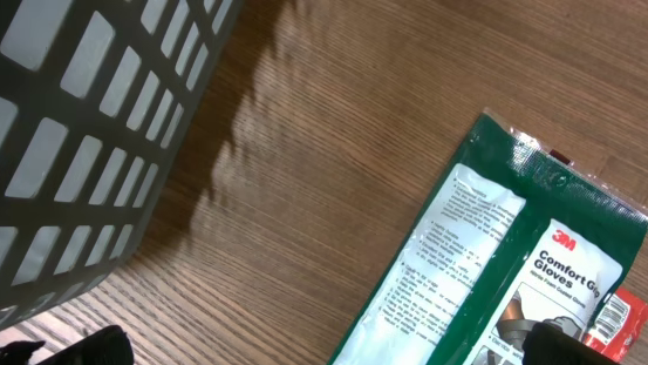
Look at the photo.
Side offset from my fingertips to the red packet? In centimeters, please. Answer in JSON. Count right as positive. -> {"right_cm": 18.8}
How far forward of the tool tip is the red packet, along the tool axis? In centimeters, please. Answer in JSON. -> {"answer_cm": 11.8}
